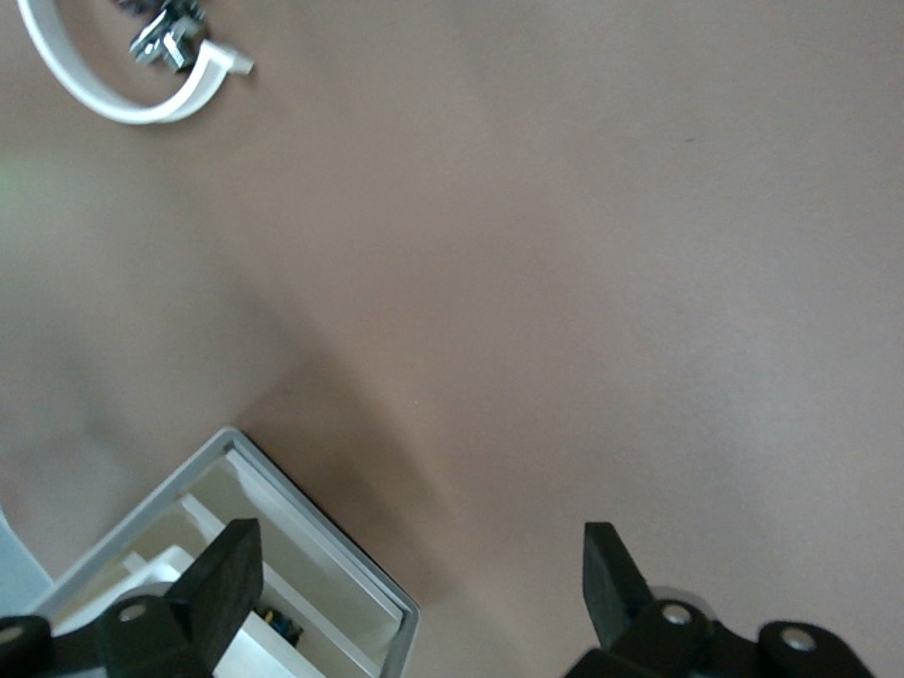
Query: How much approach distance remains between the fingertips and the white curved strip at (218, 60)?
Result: roughly 23.0 cm
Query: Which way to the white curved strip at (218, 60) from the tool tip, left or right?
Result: left
